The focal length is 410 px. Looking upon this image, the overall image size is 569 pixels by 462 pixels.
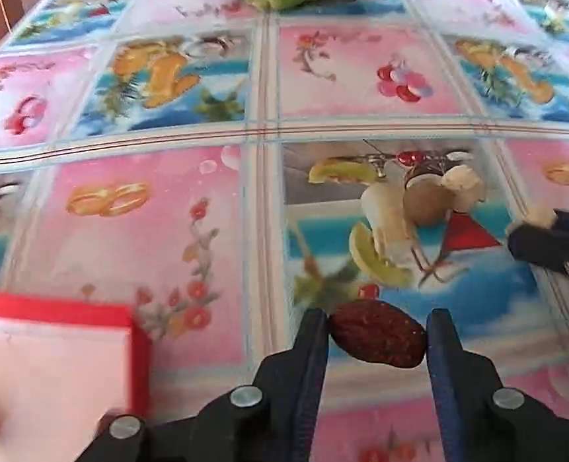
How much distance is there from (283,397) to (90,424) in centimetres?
10.7

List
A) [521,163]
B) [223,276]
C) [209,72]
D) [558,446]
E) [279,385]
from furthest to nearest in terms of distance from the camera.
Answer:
[209,72] → [521,163] → [223,276] → [279,385] → [558,446]

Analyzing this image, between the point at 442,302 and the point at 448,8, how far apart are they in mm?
326

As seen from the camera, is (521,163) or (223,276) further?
(521,163)

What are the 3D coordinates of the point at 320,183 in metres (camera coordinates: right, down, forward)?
(0.019, -0.025, 0.211)

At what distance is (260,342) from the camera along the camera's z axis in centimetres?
16.5

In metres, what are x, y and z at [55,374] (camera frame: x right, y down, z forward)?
(-0.104, 0.061, 0.150)

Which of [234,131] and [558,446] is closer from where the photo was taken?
[558,446]

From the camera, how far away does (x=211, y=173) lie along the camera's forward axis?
21.8 cm

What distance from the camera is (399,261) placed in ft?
0.604

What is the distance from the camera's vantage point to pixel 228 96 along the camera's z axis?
10.10 inches

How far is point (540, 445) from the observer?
0.055 m

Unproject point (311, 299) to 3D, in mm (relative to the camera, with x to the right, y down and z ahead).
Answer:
(11, 30, 175)

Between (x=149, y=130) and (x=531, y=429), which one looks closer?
(x=531, y=429)

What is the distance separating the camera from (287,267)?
18.5 centimetres

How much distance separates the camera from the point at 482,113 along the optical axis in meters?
0.244

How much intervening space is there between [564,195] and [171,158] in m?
0.236

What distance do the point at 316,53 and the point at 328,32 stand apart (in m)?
0.038

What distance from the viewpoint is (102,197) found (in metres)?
0.211

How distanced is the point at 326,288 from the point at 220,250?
5.3 cm

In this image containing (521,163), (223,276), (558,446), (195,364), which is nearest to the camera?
(558,446)

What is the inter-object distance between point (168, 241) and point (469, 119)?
0.199 m

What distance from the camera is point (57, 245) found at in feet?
0.638
